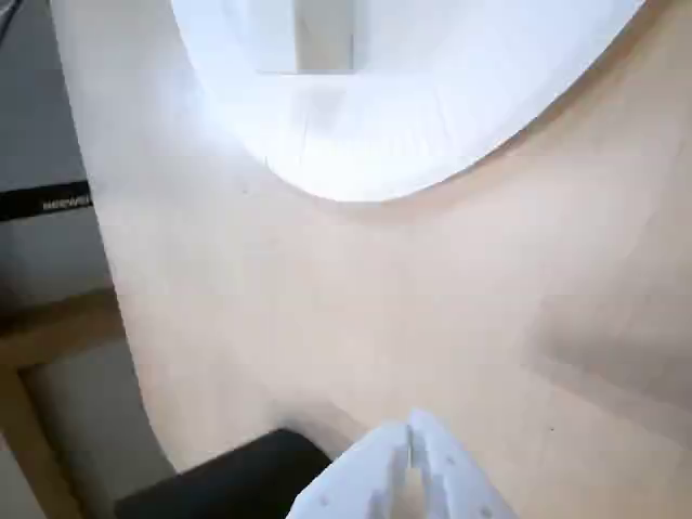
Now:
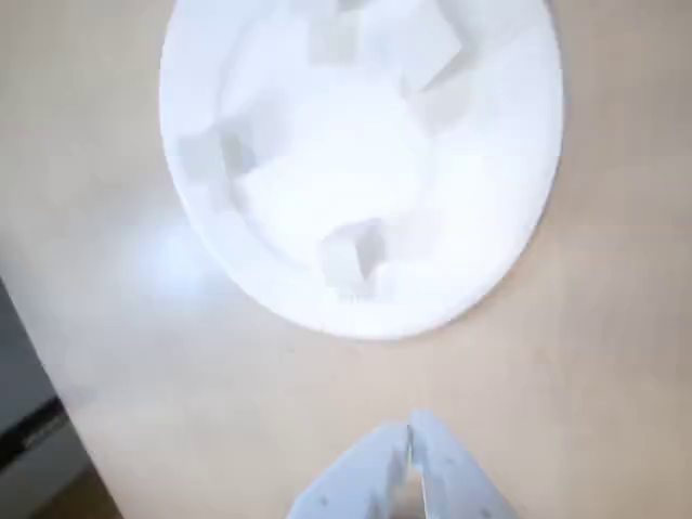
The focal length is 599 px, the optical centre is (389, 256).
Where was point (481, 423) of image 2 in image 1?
[378, 319]
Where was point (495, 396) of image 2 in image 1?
[402, 287]
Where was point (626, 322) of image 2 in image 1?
[610, 248]
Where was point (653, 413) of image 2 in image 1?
[610, 417]
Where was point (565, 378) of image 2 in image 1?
[499, 301]
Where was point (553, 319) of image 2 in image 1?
[503, 198]
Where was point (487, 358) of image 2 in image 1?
[404, 226]
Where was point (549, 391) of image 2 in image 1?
[472, 311]
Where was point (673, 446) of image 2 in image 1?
[621, 482]
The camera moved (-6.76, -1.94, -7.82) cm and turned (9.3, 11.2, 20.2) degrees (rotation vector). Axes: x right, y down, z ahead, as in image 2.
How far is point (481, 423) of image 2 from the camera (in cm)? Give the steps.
Match in image 1: (378, 319)
Lens distortion: too large to triangulate
Depth ≈ 25.7 cm
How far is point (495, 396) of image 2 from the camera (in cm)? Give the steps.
Match in image 1: (402, 287)
Lens distortion: small
Without the rotation = (402, 287) rotated by (-9.3, -11.2, -20.2) degrees = (313, 400)
Shift in x = 313 - 495 = -182 px
Pixels from centre = 313 - 389 = -76 px
Depth = (focal length * move right - pixels from centre * move ahead) / shift = (599 * (-6.76) - (-76) * (-7.82)) / (-182) = (-4049.24 - 594.32) / (-182) = -4643.56 / (-182) = 25.5 cm
